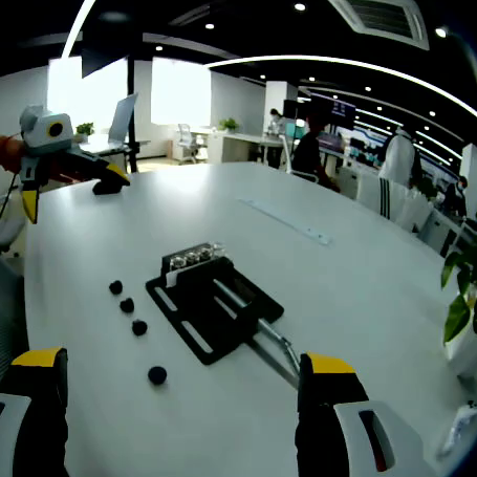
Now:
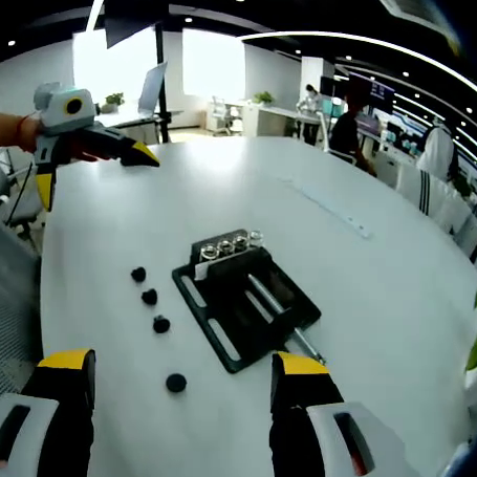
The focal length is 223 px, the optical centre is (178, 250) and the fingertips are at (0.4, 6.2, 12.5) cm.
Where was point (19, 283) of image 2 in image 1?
[2, 300]
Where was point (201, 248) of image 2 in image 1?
[171, 260]
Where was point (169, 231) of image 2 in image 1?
[141, 247]
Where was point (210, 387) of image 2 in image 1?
[188, 378]
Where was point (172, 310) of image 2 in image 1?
[148, 315]
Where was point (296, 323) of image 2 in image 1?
[260, 317]
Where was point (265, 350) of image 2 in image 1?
[237, 344]
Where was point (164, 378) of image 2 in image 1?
[146, 371]
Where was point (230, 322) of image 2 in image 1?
[201, 322]
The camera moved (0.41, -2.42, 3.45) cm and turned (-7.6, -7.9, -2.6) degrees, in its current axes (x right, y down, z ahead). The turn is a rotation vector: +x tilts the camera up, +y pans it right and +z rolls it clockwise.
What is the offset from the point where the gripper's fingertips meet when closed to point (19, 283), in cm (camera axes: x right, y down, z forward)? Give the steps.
Match in image 1: (2, 300)
Lens distortion: too large to triangulate
Depth ≈ 25.6 cm
Right of the camera ≈ -22.6 cm
Down from the camera ≈ 4.7 cm
Offset = (right, down, depth) - fingertips = (-22.6, 4.7, 25.6) - (0.4, 6.2, 12.5) = (-23.0, -1.5, 13.1) cm
Between the fingers? no
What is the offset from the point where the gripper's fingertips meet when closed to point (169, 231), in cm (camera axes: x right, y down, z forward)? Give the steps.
Match in image 1: (141, 247)
Lens distortion: too large to triangulate
Depth ≈ 36.2 cm
Right of the camera = (x - centre x) × depth / focal length = (169 - 178) × 36.2 / 223 = -1.5 cm
Down from the camera = (y - centre y) × depth / focal length = (231 - 250) × 36.2 / 223 = -3.1 cm
Offset = (right, down, depth) - fingertips = (-1.5, -3.1, 36.2) - (0.4, 6.2, 12.5) = (-1.9, -9.3, 23.7) cm
Between the fingers? no
